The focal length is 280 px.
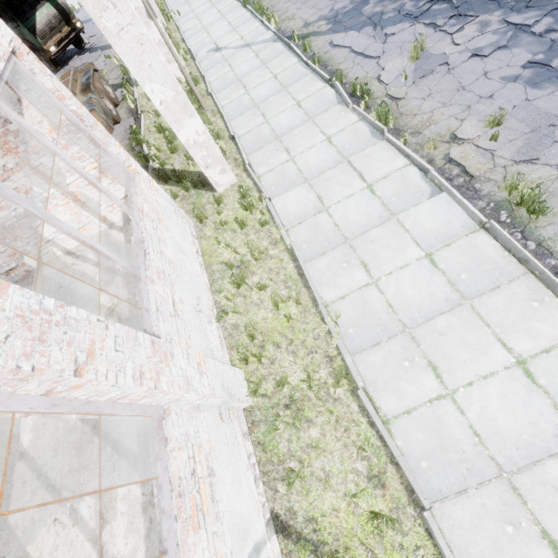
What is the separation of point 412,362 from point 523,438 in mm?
1451

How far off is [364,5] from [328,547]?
13874 mm

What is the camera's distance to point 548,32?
20.2ft

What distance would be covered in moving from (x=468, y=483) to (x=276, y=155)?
289 inches

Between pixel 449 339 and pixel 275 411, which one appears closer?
pixel 449 339

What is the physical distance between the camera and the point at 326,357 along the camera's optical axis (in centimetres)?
465

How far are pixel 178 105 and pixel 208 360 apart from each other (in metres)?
4.96

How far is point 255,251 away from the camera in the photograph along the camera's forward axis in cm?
586

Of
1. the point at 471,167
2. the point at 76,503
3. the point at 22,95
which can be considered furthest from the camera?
the point at 471,167

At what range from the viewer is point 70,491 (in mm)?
3787

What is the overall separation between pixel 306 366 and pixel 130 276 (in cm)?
366

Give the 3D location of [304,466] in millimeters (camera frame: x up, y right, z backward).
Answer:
(-2738, 375, -4066)

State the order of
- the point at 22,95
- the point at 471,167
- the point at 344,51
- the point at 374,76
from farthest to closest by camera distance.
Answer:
the point at 344,51 → the point at 374,76 → the point at 471,167 → the point at 22,95

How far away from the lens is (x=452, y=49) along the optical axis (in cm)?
693

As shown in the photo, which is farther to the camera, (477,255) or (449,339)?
(477,255)

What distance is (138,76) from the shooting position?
496cm

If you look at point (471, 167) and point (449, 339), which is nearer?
point (449, 339)

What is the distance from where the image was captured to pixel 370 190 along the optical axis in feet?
19.2

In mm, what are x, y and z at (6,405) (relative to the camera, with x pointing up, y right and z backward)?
(-832, -1786, -1829)

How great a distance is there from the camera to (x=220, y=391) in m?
3.88

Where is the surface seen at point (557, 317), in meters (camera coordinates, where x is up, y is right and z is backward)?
(-0.54, 3.87, -3.87)

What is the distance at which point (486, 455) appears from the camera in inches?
137

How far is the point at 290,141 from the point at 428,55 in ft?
13.0
